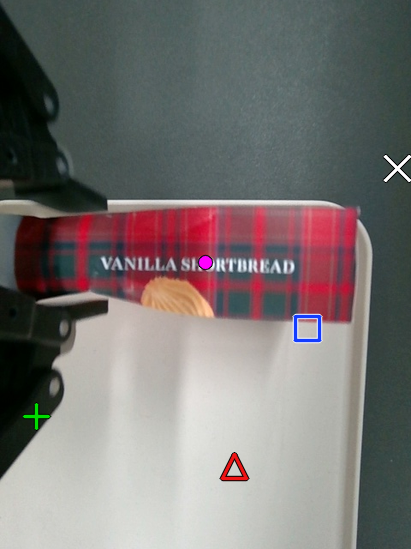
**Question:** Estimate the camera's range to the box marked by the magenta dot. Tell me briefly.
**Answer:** 0.122m or so.

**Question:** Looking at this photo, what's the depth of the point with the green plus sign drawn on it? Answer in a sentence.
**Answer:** It's 0.097m away.

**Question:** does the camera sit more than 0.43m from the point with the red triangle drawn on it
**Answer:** No.

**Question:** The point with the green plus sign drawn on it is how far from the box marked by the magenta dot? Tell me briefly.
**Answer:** Around 0.073m, point to point.

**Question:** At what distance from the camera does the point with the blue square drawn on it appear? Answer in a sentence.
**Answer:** The camera is 0.217m from the point with the blue square drawn on it.

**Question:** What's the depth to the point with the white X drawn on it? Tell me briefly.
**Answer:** Somewhere near 0.208m.

